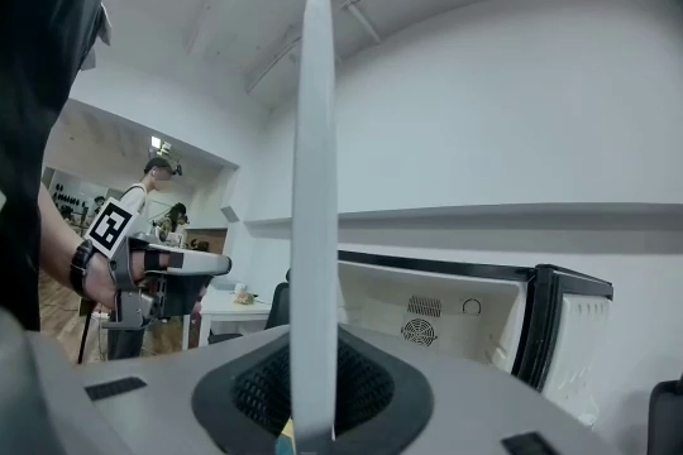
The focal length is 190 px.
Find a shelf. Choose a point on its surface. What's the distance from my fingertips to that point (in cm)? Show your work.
Where the fingertips would meet: pixel (307, 322), depth ≈ 10.7 cm
Shelf: pixel (314, 206), depth ≈ 6.8 cm
Ahead = object depth - fingertip depth = 6.8 - 10.7 = -3.9 cm
Right of the fingertips ≈ 0.5 cm
Down from the fingertips ≈ -6.2 cm
Total distance = √(ahead² + right² + down²) = √((-3.9)² + 0.5² + (-6.2)²) = 7.3 cm
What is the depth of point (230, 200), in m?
2.002
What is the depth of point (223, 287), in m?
1.578
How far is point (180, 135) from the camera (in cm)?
157.6
